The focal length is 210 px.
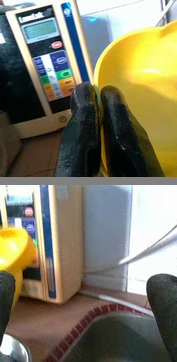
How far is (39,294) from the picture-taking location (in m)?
0.45

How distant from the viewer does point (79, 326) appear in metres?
0.40

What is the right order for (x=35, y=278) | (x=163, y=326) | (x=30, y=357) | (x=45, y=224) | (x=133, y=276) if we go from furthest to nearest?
(x=133, y=276) > (x=35, y=278) > (x=45, y=224) > (x=30, y=357) > (x=163, y=326)

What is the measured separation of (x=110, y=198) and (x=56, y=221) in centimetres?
18.2

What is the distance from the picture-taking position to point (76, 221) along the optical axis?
458mm

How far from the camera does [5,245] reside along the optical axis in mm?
215

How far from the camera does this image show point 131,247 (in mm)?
509

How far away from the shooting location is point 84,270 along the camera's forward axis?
1.881 ft

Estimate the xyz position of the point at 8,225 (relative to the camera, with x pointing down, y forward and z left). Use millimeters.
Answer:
(-103, 420, 171)

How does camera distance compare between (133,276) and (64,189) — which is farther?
(133,276)

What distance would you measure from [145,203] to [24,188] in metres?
0.27

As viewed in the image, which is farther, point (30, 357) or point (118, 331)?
point (118, 331)

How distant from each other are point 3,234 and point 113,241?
1.149 ft

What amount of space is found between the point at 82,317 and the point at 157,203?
297 mm

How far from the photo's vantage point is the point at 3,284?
0.08 metres

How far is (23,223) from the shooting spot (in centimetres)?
40.4

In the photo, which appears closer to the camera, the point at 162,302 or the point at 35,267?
the point at 162,302

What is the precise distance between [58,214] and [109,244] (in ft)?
0.62

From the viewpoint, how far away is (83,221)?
53.5 centimetres

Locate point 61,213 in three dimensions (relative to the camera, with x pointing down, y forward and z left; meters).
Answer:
(-0.116, 0.392, 0.053)

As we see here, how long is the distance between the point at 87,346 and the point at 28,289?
0.18 meters

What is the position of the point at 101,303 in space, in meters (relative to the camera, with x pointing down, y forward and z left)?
(0.070, 0.490, -0.030)

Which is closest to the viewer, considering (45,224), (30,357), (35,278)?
(30,357)
